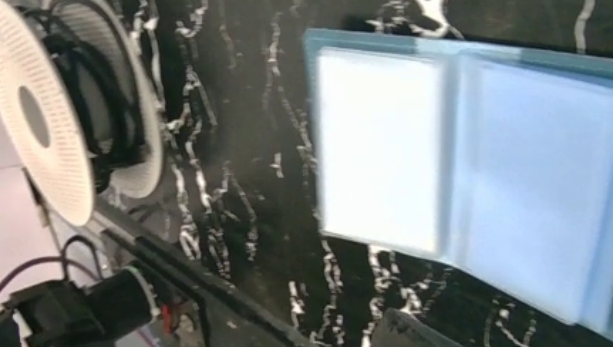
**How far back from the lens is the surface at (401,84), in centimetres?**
Roughly 26.7 centimetres

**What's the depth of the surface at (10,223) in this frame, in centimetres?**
Roughly 81.6 centimetres

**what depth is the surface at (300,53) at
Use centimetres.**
Roughly 32.8 centimetres

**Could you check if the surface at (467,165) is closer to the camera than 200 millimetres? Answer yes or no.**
No

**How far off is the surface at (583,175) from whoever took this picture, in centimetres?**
Roughly 22.8 centimetres

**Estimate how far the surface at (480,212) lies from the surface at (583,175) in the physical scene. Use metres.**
Roughly 0.050 metres

